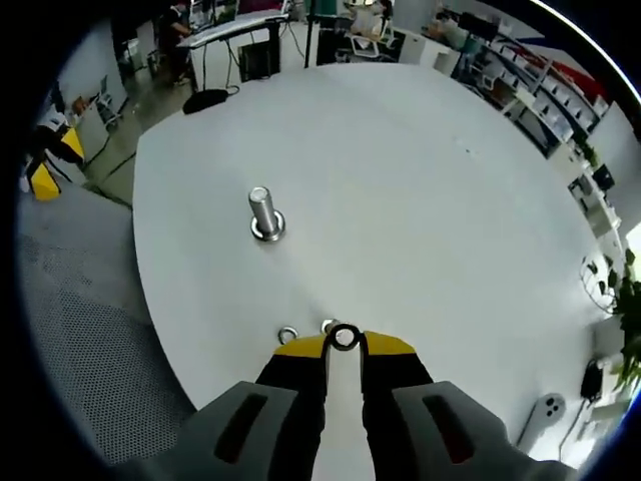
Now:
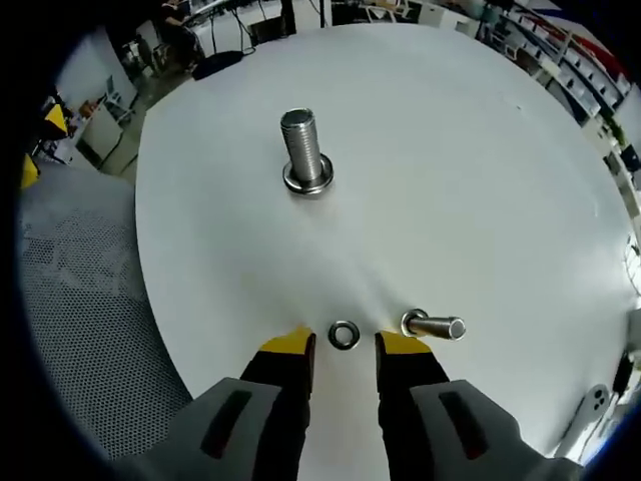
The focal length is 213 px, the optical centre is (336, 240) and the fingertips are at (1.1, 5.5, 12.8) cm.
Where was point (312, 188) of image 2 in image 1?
[271, 237]
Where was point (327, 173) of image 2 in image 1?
[280, 228]
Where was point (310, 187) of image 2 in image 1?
[269, 236]
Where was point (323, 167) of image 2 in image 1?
[278, 224]
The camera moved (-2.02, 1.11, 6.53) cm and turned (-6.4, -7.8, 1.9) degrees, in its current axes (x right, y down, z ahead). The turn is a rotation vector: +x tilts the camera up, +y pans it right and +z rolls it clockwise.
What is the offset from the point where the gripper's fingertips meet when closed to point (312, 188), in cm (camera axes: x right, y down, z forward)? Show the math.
Same point in image 1: (271, 237)
Lens distortion: small
With the camera's turn undone = (271, 237) rotated by (6.4, 7.8, -1.9) degrees = (301, 215)
Disparity in y = 215 − 188 = 27 px
Pixels from centre = 215 − 240 = -25 px
Depth = (focal length × move down − pixels from centre × move ahead) / disparity = (213 × 1.11 − (-25) × 6.53) / 27 = (236.43 − (-163.25)) / 27 = 399.68 / 27 = 14.8 cm
Right of the camera = (x − centre x) × depth / focal length = (312 − 336) × 14.8 / 213 = -1.7 cm
Down from the camera = (y − centre y) × depth / focal length = (188 − 240) × 14.8 / 213 = -3.6 cm
Offset = (right, down, depth) − fingertips = (-1.7, -3.6, 14.8) − (1.1, 5.5, 12.8) = (-2.8, -9.1, 2.0) cm
Between the fingers? no
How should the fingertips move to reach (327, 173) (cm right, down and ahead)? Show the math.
Same point in image 1: (280, 228)
Lens distortion: small
With the camera's turn undone = (280, 228) rotated by (6.4, 7.8, -1.9) degrees = (309, 206)
Disparity in y = 206 − 173 = 33 px
Pixels from centre = 206 − 240 = -34 px
Depth = (focal length × move down − pixels from centre × move ahead) / disparity = (213 × 1.11 − (-34) × 6.53) / 33 = (236.43 − (-222.02)) / 33 = 458.45 / 33 = 13.9 cm
Right of the camera = (x − centre x) × depth / focal length = (327 − 336) × 13.9 / 213 = -0.6 cm
Down from the camera = (y − centre y) × depth / focal length = (173 − 240) × 13.9 / 213 = -4.4 cm
Offset = (right, down, depth) − fingertips = (-0.6, -4.4, 13.9) − (1.1, 5.5, 12.8) = (-1.7, -9.9, 1.1) cm
Between the fingers? no
